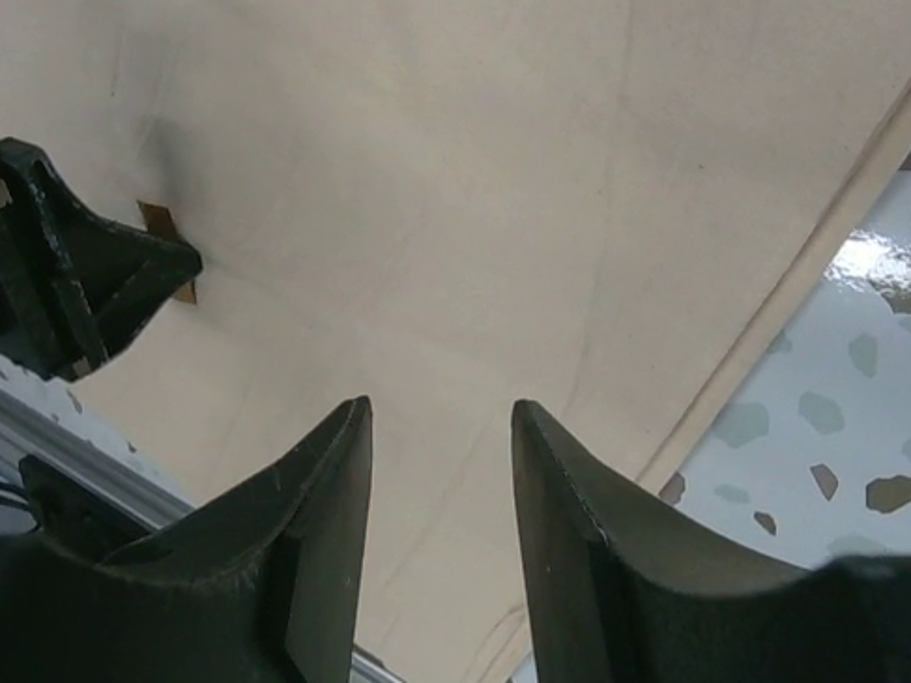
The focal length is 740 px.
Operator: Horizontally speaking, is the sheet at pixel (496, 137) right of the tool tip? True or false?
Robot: true
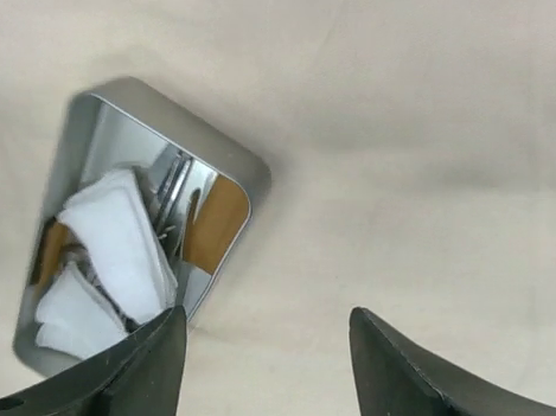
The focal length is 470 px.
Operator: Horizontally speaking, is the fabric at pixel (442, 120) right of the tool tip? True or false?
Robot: true
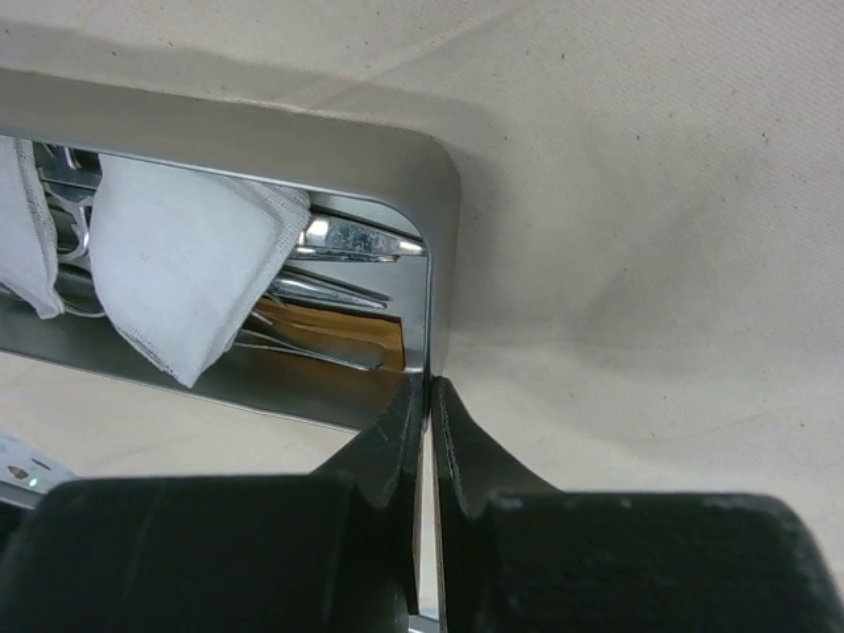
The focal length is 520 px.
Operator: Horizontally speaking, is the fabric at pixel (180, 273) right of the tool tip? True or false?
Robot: false
